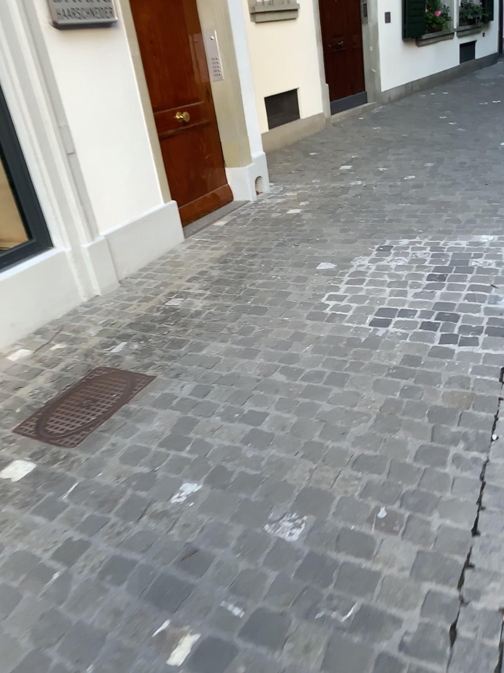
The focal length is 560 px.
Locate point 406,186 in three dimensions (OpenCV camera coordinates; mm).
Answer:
(1296, -1181, 4652)

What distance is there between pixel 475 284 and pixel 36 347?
90.2 inches

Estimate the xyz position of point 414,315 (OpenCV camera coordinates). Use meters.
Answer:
(0.78, -0.06, 2.66)

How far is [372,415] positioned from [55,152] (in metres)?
2.32

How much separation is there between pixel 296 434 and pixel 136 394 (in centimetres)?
78

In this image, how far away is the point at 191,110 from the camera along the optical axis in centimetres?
451

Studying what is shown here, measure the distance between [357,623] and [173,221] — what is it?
3263mm

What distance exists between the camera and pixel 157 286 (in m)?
3.48

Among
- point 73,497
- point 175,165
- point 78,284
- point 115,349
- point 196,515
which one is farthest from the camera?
point 175,165

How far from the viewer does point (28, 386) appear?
260 centimetres

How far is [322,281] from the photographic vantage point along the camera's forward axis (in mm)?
3180

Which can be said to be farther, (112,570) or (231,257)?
(231,257)

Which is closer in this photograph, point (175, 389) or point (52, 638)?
point (52, 638)

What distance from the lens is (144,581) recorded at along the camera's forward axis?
1.54 m

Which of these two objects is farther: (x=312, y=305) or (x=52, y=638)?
(x=312, y=305)

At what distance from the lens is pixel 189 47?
171 inches

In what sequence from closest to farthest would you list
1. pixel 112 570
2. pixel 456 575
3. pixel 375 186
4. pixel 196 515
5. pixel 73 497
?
pixel 456 575, pixel 112 570, pixel 196 515, pixel 73 497, pixel 375 186

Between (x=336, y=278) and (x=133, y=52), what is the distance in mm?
2010

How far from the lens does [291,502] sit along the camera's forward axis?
5.67 feet

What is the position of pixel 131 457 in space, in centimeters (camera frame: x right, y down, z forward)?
(-43, 46, 203)

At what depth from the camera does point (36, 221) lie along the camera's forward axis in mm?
3207

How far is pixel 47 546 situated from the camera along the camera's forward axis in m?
1.70

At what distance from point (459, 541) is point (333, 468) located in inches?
17.8
